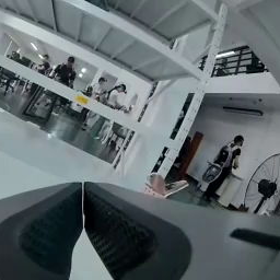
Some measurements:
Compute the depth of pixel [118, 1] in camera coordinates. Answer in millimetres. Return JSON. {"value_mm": 1093}
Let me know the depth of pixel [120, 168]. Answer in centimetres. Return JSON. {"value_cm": 148.8}
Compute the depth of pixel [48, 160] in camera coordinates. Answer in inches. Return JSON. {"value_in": 35.0}
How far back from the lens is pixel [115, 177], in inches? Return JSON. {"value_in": 51.8}
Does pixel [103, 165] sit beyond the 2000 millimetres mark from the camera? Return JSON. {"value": false}
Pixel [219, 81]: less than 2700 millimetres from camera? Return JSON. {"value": false}
